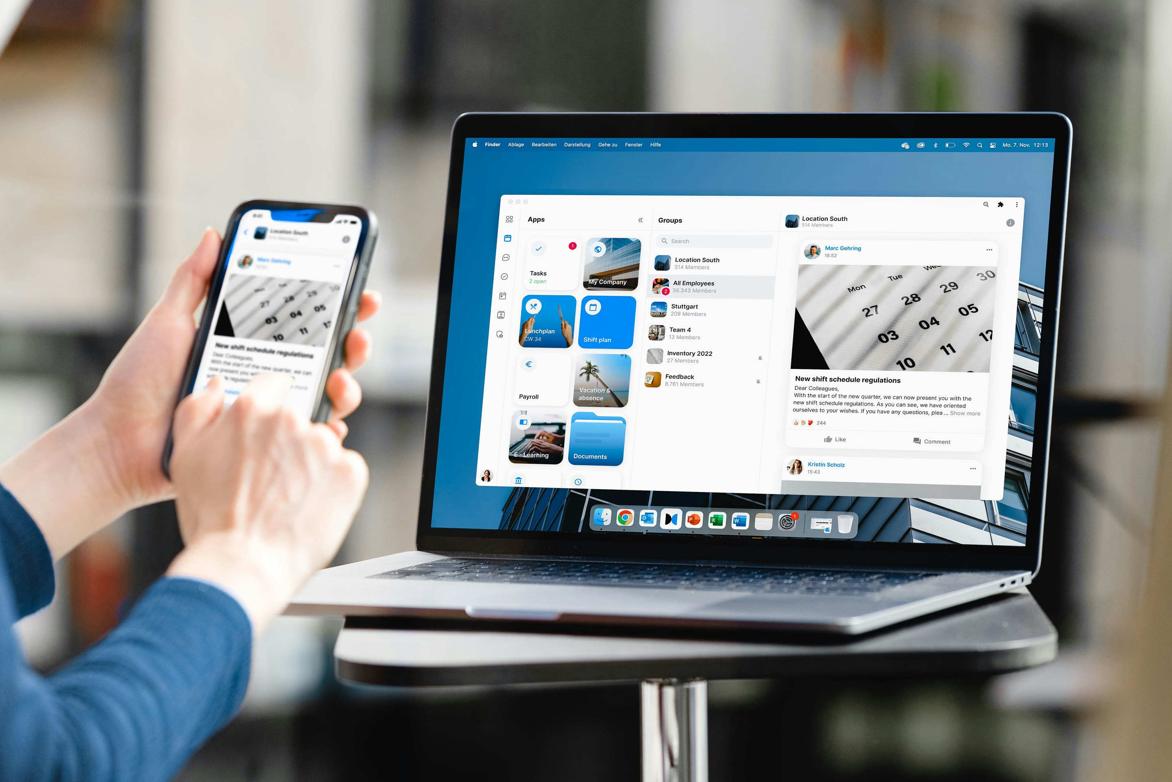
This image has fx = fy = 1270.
<question>From where this photo was taken, how far away is the smartphone in centimeters?</question>
<answer>64.9</answer>
<question>How far from the camera would you say the point at x=529, y=380 is in centimeters?</question>
<answer>66.7</answer>
<question>Guess how far the laptop is from the lens. Give it in centimeters.</question>
<answer>64.1</answer>
<question>How far away does the point at x=631, y=465 sit from the point where this was shot in centimeters?</question>
<answer>64.9</answer>
